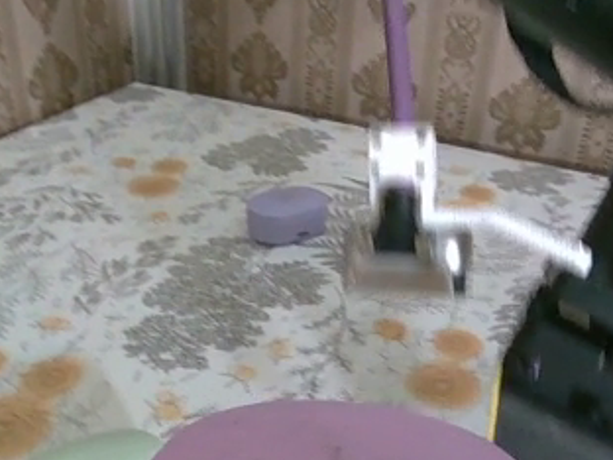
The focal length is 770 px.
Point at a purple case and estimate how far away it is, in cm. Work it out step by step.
Pixel: (289, 213)
Edge pixels: (248, 216), (327, 216)
Size in pixels = 327 − 248 = 79 px
True size ≈ 5.4 cm
Distance from the camera = focal length × true size ÷ size in pixels = 770 × 5.4 ÷ 79 = 52.6 cm
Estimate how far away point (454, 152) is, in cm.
68.4
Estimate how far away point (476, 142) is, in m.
0.747
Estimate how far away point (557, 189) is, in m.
0.622
